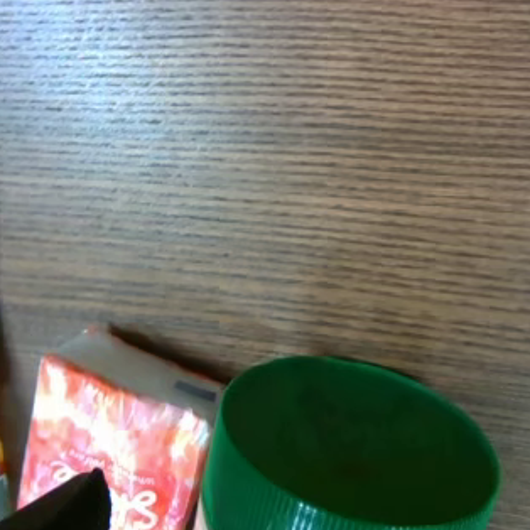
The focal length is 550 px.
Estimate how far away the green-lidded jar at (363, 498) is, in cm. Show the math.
True size ≈ 5.8 cm
Endpoints: (206, 472), (487, 519)
Size in the image = √((487 - 206)² + (519 - 472)²) = 285 px
Distance from the camera = focal length · true size / size in the image = 550 · 5.8 / 285 = 11.2 cm
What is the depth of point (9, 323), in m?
0.18
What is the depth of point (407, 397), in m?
0.13
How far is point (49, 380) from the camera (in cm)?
14.5
